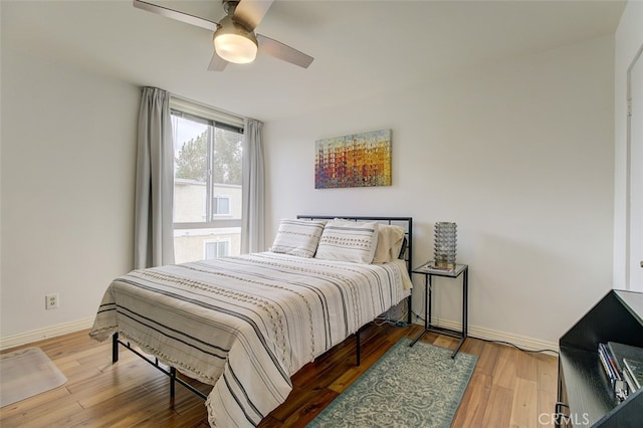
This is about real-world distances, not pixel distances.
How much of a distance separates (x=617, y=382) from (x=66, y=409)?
2.63 meters

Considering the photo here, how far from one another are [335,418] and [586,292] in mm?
2124

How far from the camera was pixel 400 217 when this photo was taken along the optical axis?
312 cm

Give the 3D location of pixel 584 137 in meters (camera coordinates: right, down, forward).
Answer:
(2.01, -0.59, 2.23)

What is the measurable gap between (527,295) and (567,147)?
1.25 meters

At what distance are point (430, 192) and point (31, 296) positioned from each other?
378 cm

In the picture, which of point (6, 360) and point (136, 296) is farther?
point (6, 360)

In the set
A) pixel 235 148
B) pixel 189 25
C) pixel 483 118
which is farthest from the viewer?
pixel 235 148

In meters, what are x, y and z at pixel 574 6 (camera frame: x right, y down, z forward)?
(1.61, -1.32, 1.85)

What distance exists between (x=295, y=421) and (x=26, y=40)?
3.41 meters

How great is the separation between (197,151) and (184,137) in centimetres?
22

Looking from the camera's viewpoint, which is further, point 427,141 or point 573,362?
point 427,141

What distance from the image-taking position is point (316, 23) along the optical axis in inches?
79.7

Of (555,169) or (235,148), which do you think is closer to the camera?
(555,169)

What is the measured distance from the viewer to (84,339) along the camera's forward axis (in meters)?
2.60

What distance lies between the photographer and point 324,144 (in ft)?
12.1

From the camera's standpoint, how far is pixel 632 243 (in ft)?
5.67

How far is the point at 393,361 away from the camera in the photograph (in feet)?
7.38

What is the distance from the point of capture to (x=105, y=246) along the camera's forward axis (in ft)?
9.74

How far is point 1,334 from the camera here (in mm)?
2393

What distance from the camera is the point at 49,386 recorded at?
1.90m

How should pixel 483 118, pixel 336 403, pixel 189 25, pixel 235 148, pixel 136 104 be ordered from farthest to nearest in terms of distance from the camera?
pixel 235 148 → pixel 136 104 → pixel 483 118 → pixel 189 25 → pixel 336 403

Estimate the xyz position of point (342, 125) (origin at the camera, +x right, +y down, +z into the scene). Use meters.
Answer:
(0.25, -1.09, 3.57)
